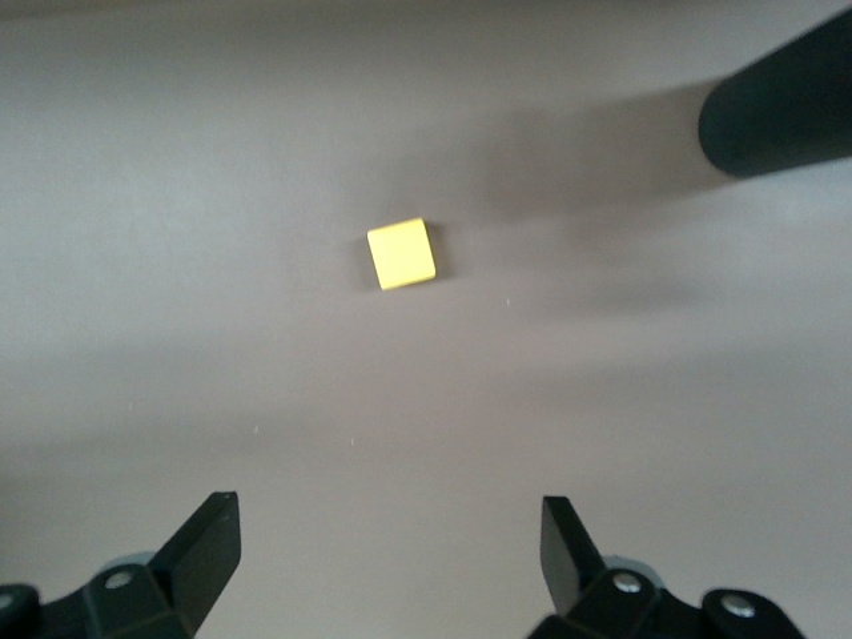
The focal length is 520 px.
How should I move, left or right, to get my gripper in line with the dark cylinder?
Right
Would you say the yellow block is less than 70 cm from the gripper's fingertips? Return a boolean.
True
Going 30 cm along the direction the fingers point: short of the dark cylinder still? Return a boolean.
False
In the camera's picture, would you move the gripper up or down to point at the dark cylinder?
Up
